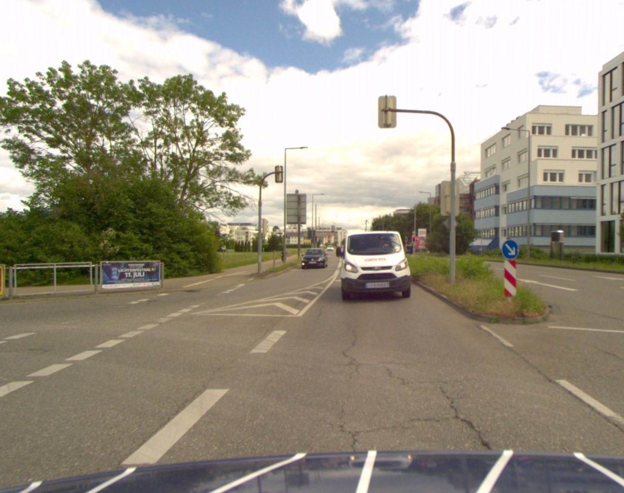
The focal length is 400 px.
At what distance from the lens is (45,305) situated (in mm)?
13161

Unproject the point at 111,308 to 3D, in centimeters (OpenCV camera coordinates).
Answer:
(-546, 175, 1229)

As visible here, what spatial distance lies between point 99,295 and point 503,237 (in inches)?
2382

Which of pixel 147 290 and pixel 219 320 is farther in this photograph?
pixel 147 290

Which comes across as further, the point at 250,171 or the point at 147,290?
the point at 250,171

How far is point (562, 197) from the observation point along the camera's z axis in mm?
49037

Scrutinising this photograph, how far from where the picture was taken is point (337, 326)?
8.38 metres

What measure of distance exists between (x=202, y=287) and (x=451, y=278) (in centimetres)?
1016

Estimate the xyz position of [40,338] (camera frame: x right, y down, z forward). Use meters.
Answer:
(-5.15, 1.80, 8.74)

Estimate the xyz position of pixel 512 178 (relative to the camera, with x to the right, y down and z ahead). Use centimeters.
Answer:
(3139, -1062, 5843)

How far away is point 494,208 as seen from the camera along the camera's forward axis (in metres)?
64.1

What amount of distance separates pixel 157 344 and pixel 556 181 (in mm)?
56530

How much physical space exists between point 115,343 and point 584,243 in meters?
57.5

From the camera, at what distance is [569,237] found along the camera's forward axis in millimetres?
48858

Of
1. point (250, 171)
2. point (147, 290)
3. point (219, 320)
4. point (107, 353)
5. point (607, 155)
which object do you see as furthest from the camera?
point (607, 155)

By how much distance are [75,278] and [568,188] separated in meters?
53.8

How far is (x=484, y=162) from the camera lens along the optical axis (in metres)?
70.8

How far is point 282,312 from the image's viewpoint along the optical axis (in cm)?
1055

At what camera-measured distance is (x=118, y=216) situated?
20.8 metres

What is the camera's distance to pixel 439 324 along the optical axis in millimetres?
7906

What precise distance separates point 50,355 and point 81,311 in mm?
5211

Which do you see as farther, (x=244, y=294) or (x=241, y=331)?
(x=244, y=294)

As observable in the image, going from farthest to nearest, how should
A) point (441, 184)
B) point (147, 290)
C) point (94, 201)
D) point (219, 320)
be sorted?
point (94, 201)
point (147, 290)
point (441, 184)
point (219, 320)
